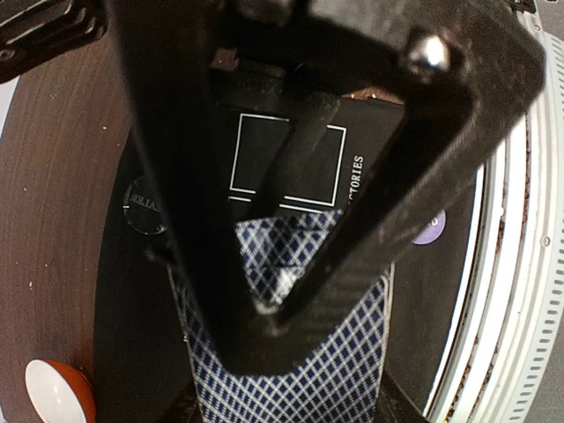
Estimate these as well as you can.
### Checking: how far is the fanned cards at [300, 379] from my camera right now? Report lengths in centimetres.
6.8 centimetres, roughly.

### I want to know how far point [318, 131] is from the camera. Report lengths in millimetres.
116 millimetres from the camera.

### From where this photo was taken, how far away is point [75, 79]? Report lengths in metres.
Maybe 0.309 metres.

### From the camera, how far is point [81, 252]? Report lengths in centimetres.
The depth is 29.2 centimetres.

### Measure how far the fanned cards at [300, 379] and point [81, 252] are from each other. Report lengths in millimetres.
Close to 338 millimetres.

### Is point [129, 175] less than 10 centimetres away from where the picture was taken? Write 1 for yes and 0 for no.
0

